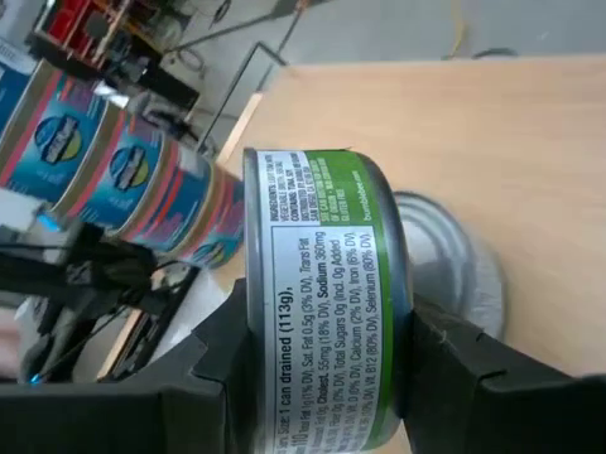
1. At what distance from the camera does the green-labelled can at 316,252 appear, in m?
0.087 m
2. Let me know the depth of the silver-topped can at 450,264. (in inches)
5.8 in
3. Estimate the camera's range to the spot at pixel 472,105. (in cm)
21.0 cm
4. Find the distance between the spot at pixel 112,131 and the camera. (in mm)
248 mm
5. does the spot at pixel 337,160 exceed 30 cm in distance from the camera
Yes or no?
No
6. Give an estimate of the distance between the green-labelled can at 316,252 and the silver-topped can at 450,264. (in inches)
3.1 in
